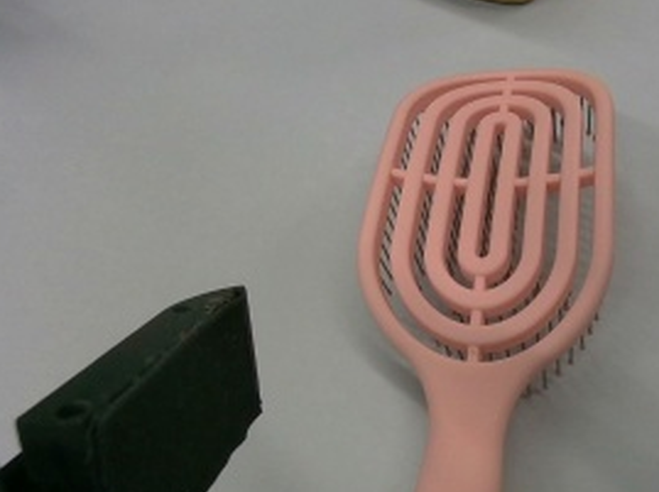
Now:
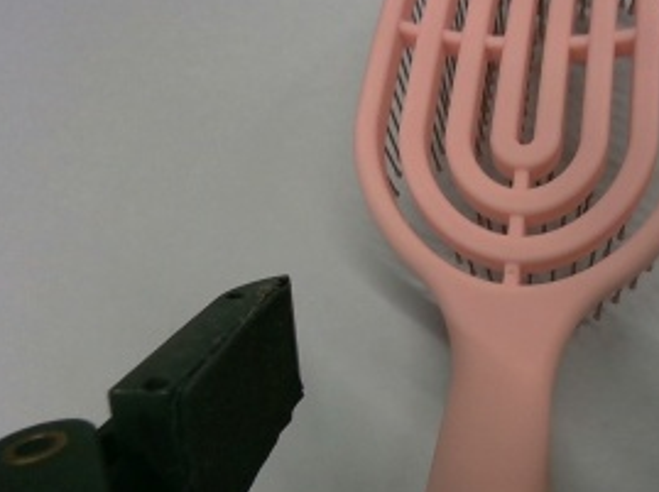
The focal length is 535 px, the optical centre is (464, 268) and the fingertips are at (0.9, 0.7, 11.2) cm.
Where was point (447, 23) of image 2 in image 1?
[426, 169]
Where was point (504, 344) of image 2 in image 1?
[465, 405]
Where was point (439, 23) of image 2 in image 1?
[420, 169]
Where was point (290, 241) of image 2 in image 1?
[303, 328]
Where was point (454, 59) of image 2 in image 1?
[431, 196]
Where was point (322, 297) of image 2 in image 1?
[329, 374]
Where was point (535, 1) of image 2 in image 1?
[490, 154]
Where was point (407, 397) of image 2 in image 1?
[396, 454]
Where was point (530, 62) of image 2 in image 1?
[487, 199]
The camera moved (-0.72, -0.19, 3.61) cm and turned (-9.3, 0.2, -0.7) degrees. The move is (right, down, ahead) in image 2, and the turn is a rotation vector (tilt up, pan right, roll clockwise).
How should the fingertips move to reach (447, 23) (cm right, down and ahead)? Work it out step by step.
Match in image 1: (426, 169)
Lens distortion: small
Without the rotation = (426, 169) rotated by (9.3, -0.2, 0.7) degrees = (424, 75)
Shift in y = 75 - 23 = 52 px
Pixels from centre = 75 - 268 = -193 px
Depth = (focal length · move down - pixels from centre · move ahead) / shift = (535 · (-0.19) - (-193) · 3.61) / 52 = (-101.65 - (-696.73)) / 52 = 595.08 / 52 = 11.4 cm
Right of the camera = (x - centre x) · depth / focal length = (447 - 464) · 11.4 / 535 = -0.4 cm
Down from the camera = (y - centre y) · depth / focal length = (23 - 268) · 11.4 / 535 = -5.2 cm
From the fingertips = (right, down, depth) - fingertips = (-0.4, -5.2, 11.4) - (0.9, 0.7, 11.2) = (-1.3, -5.9, 0.2) cm
Is that point where the fingertips would close? no
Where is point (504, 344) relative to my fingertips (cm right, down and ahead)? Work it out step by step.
Match in image 1: (465, 405)
Lens distortion: small
Without the rotation = (465, 405) rotated by (9.3, -0.2, 0.7) degrees = (462, 315)
Shift in x = 462 - 504 = -42 px
Pixels from centre = 462 - 464 = -2 px
Depth = (focal length · move right - pixels from centre · move ahead) / shift = (535 · (-0.72) - (-2) · 3.61) / (-42) = (-385.2 - (-7.22)) / (-42) = -377.98 / (-42) = 9.0 cm
Right of the camera = (x - centre x) · depth / focal length = (504 - 464) · 9.0 / 535 = 0.7 cm
Down from the camera = (y - centre y) · depth / focal length = (344 - 268) · 9.0 / 535 = 1.3 cm
From the fingertips = (right, down, depth) - fingertips = (0.7, 1.3, 9.0) - (0.9, 0.7, 11.2) = (-0.2, 0.6, -2.2) cm
Is that point where the fingertips would close? yes
